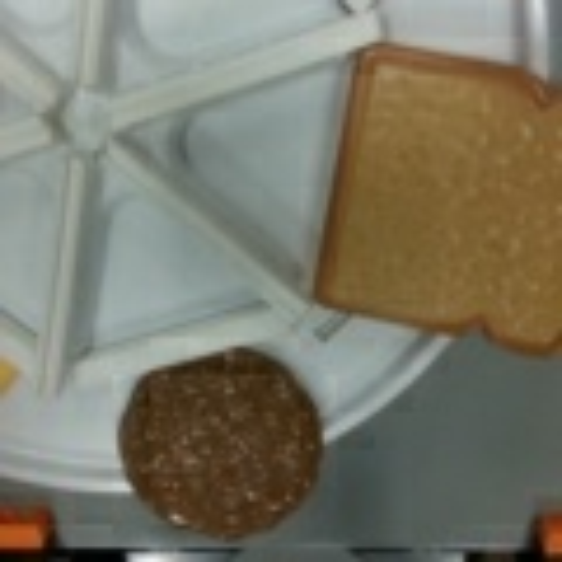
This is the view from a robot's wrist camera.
Compared with the spot at <465, 278>, the patty @ <222, 442> is farther from the lens by 3.6 centimeters.
Comparing how far the toast square @ <437, 199> and the spot at <166, 531> are from the camera, the nearer is the toast square @ <437, 199>.
Looking through the camera, the spot at <395, 283> is about 22.3 centimeters away.
Measured from the camera, the spot at <138, 409> is 25.3 centimeters away.
The vector from the toast square @ <437, 199> to the patty @ <222, 442> has a length of 11.5 centimeters.
